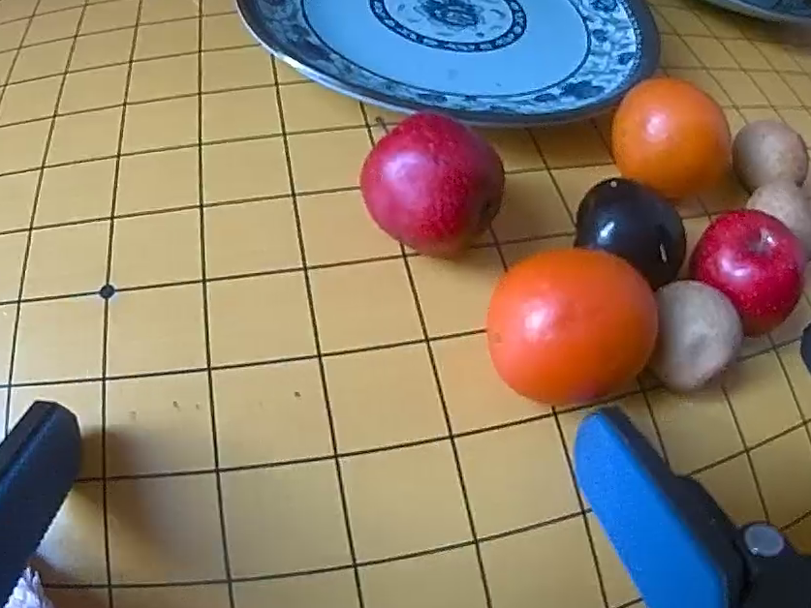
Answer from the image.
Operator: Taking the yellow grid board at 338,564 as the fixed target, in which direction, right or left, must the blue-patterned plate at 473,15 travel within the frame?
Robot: left
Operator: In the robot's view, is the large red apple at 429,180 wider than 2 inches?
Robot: No
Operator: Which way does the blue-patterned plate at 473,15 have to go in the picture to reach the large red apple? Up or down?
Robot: down
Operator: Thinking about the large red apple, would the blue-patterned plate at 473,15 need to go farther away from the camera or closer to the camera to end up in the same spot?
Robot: closer
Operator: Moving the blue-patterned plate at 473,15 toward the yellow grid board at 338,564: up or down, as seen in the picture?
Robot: down
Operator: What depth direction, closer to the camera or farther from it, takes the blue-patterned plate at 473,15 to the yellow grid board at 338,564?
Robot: closer
